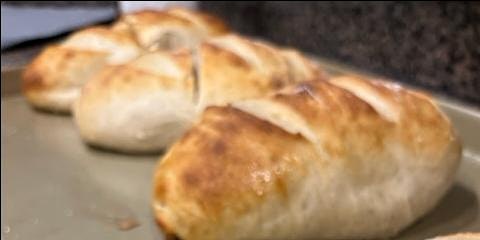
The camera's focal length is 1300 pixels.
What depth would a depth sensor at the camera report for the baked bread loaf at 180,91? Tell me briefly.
Depth: 83.0 centimeters.
